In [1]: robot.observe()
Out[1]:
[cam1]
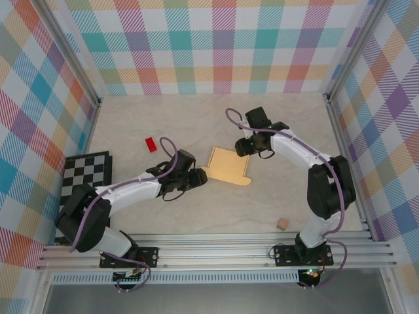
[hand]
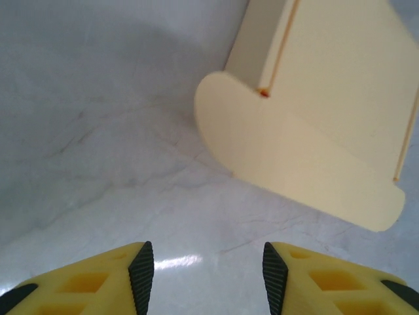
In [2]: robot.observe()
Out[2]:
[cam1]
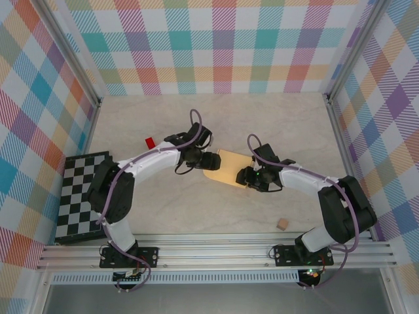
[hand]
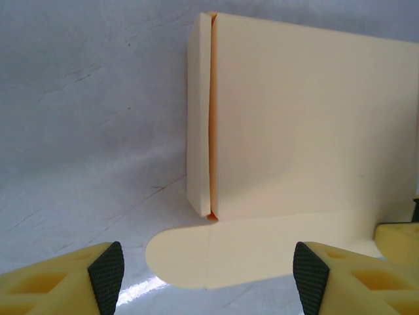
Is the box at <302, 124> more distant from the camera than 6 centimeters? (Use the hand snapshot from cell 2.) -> yes
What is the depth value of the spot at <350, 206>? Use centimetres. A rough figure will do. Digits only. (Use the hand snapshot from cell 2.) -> 16
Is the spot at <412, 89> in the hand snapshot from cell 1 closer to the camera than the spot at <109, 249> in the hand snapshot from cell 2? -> no
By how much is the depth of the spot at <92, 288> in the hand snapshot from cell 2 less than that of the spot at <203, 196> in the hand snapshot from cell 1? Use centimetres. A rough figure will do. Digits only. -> 9
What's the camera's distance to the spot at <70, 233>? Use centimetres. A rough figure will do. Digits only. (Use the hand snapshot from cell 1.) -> 12
